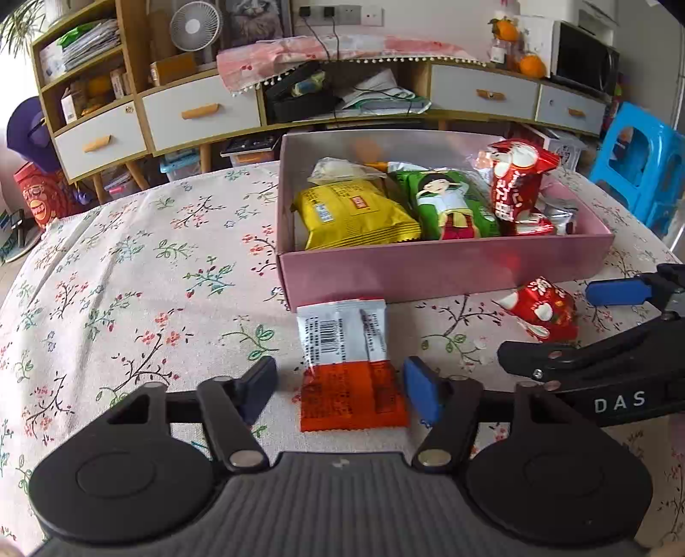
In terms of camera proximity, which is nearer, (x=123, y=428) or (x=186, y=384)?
(x=123, y=428)

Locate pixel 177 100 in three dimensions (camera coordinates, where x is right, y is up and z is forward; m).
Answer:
(-0.488, 0.572, 0.744)

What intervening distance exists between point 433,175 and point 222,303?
17.4 centimetres

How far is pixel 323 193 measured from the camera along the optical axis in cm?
20.5

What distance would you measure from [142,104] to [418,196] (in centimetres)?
97.0

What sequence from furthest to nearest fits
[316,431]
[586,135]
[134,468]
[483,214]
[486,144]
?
[586,135] → [486,144] → [483,214] → [316,431] → [134,468]

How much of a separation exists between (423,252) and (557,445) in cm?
12.4

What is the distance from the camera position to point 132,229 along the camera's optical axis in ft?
0.86

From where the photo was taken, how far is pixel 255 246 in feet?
0.77

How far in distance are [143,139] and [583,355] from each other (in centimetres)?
113.2

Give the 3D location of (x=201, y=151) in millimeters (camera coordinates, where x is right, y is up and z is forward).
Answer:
(-453, 459, 909)

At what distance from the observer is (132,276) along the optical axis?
0.22 m

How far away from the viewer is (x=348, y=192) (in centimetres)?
19.4

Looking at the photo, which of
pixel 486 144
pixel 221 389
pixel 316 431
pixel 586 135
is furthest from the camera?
pixel 586 135

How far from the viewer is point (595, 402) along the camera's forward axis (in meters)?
0.08

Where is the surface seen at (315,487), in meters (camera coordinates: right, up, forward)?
(-0.004, -0.037, 0.052)

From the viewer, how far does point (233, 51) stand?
736 mm

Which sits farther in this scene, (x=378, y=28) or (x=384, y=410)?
(x=378, y=28)

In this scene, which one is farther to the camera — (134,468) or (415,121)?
(415,121)

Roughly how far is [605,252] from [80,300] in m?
0.43

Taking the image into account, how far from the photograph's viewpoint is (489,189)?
0.24 m

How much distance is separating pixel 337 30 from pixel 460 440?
1.29m

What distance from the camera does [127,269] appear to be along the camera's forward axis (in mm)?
224
